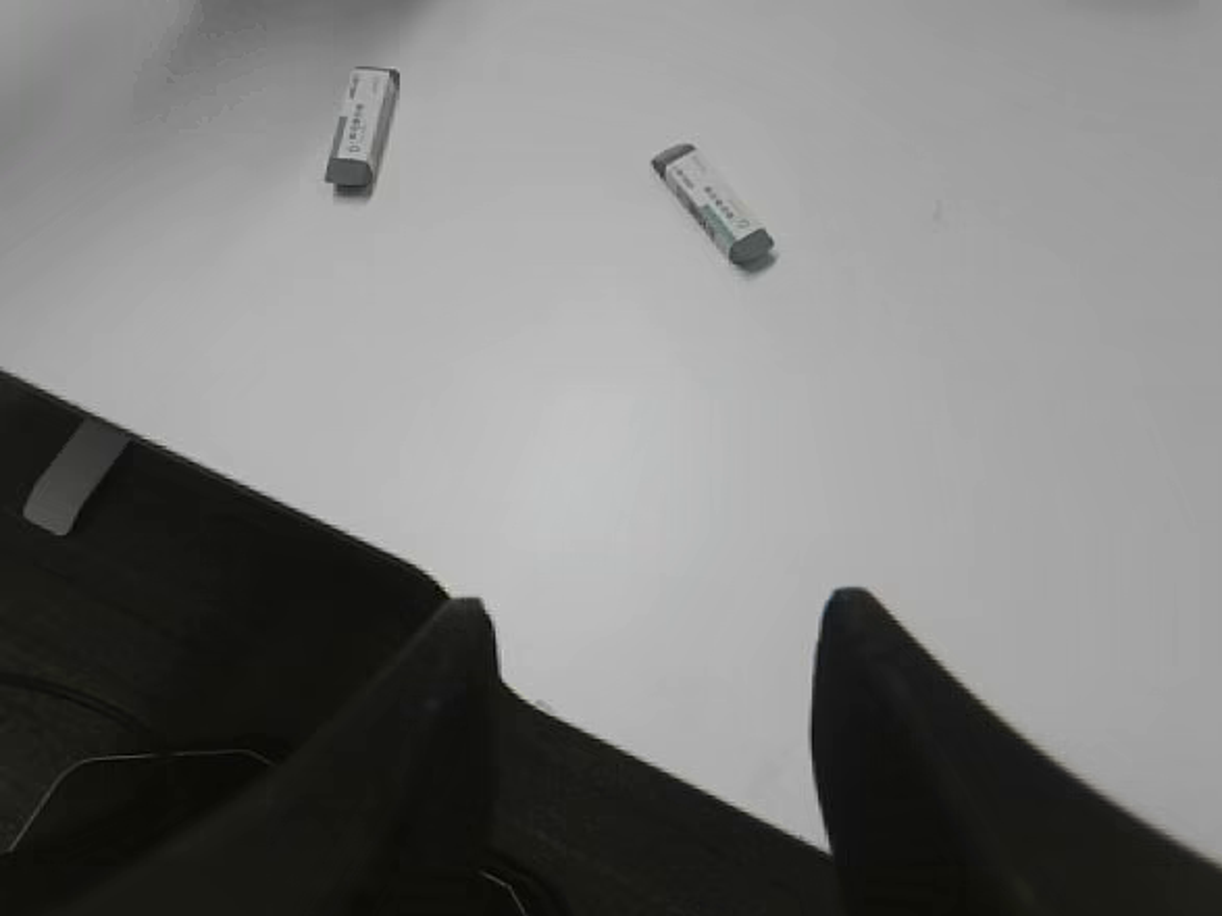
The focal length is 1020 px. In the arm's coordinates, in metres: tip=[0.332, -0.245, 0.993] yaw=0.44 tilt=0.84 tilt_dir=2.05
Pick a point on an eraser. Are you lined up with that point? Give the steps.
Eraser: pixel (700, 188)
Going straight down, the gripper lands at: (694, 877)
Gap right in the picture: about 0.012 m
Gap up in the picture: about 0.227 m
Picture right, in the arm's axes = (cos(yaw), sin(yaw)) = (cos(0.44), sin(0.44)) = (0.905, 0.426)
Picture up, in the arm's axes = (-sin(yaw), cos(yaw)) = (-0.426, 0.905)
Move = gap right * picture right + gap up * picture up = 0.012 * (0.905, 0.426) + 0.227 * (-0.426, 0.905) = (-0.086, 0.211) m
Goal = tip + move = (0.332, -0.245) + (-0.086, 0.211) = (0.246, -0.034) m
Length of the move = sqrt((-0.086)^2 + 0.211^2) = 0.228 m
Lined up (within 0.02 m)? 0.228 >= 0.02, so no
